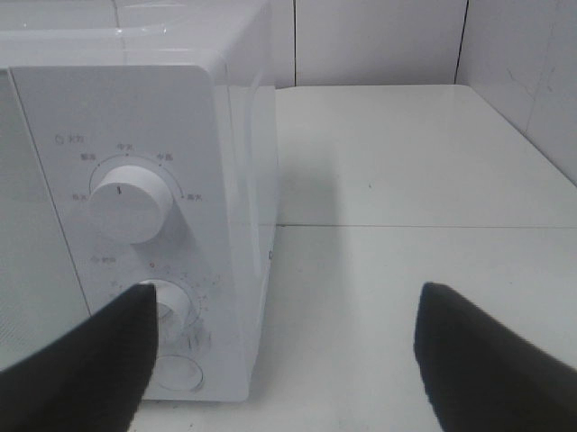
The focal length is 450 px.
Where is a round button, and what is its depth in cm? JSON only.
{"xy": [131, 202], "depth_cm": 21.8}
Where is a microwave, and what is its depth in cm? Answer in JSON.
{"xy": [139, 132], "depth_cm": 21.7}
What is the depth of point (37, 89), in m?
0.210
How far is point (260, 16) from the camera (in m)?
0.368
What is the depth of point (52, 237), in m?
0.251
